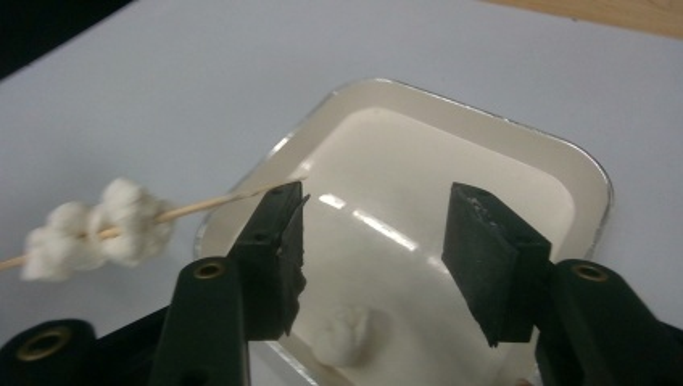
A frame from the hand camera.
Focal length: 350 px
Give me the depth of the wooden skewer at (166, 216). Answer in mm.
104 millimetres

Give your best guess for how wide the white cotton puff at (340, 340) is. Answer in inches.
0.7 inches

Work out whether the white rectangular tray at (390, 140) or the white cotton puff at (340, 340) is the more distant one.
The white rectangular tray

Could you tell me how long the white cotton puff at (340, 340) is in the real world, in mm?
26 millimetres

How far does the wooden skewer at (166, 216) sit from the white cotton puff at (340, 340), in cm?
8.8 centimetres

